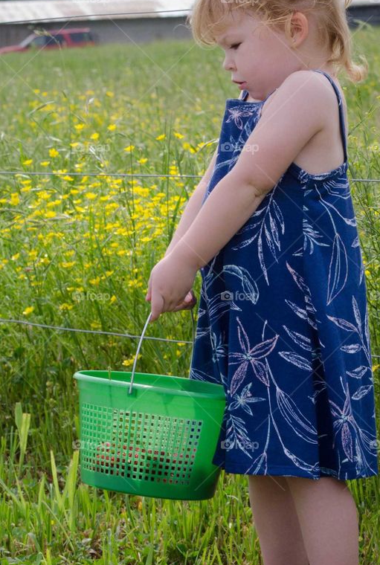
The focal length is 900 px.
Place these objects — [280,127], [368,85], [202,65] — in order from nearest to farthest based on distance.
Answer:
[280,127]
[368,85]
[202,65]

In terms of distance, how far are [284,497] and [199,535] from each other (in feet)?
1.04

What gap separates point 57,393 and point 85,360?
13 centimetres

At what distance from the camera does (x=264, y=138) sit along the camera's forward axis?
1648 millimetres

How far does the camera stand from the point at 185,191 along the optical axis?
3046 millimetres

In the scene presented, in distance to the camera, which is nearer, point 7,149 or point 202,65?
point 7,149

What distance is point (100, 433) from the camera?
1.73 metres

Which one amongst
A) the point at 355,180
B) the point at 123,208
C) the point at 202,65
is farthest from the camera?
the point at 202,65

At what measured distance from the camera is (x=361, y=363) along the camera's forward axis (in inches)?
68.8

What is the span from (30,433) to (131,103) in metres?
2.75

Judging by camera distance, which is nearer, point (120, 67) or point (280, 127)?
point (280, 127)

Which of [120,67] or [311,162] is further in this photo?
[120,67]

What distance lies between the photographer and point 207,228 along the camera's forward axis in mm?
1684

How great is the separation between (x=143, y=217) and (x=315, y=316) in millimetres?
1361

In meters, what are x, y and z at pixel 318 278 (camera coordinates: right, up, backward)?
(0.24, 0.01, -1.68)

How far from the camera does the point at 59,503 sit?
2.18 m

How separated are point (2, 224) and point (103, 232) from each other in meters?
0.55

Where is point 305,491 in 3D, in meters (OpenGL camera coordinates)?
(0.22, -0.41, -1.76)

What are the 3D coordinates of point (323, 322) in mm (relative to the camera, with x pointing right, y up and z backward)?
(250, -74, -1684)

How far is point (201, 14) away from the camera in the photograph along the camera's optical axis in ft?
5.74

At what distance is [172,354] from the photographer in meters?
2.69

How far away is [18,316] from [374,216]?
1277mm

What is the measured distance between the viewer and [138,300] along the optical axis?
2.84 meters
